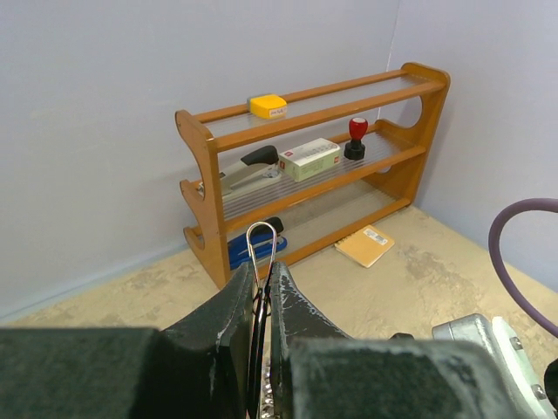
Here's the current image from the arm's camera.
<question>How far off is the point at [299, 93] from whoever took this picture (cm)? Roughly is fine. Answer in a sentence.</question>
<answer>It's 56 cm away.</answer>
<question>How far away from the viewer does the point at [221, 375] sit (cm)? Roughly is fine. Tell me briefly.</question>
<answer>About 5 cm.</answer>
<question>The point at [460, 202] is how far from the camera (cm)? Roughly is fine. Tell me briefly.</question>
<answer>Roughly 76 cm from the viewpoint.</answer>
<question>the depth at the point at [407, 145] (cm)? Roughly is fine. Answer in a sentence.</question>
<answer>The point at [407, 145] sits about 73 cm away.</answer>
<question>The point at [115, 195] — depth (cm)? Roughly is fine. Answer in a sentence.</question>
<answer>The depth is 59 cm.</answer>
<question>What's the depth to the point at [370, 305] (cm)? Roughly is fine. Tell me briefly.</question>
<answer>Close to 59 cm.</answer>
